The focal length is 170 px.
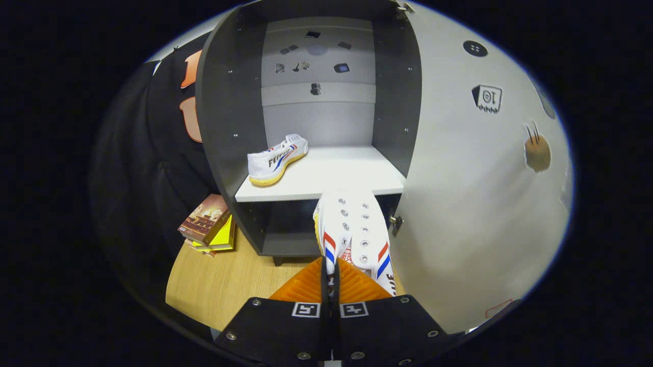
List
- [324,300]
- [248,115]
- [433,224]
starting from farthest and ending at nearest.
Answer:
[248,115] → [433,224] → [324,300]

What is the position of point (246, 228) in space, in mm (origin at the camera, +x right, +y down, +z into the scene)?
(-185, 95, 326)

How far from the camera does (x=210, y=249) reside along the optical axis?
432 millimetres

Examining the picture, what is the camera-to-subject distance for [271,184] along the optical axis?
32.2cm

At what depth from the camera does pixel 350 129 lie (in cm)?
48.3

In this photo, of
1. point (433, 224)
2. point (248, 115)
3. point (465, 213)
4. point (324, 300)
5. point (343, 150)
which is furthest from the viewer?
point (343, 150)

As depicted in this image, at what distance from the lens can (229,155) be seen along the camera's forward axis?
0.914 ft

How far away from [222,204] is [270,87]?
52.5 centimetres

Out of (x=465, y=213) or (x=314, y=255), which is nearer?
(x=465, y=213)

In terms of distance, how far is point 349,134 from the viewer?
0.49m

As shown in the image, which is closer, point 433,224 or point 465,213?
point 465,213

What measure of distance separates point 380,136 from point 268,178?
328 mm

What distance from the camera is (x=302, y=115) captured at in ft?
1.45

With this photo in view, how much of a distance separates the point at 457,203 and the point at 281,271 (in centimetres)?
49.8

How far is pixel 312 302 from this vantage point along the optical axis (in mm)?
81

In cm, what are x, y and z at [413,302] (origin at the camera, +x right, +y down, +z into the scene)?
(4.7, 7.3, 6.5)

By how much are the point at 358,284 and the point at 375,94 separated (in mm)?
521

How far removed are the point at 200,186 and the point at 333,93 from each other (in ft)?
2.68

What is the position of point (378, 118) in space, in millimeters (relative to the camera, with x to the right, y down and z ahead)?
(137, -240, 429)

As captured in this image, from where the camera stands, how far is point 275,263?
0.45 meters

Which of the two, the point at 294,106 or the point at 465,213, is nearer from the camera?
the point at 465,213

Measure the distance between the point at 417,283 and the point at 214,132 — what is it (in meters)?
0.53

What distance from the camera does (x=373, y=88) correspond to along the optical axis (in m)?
0.40
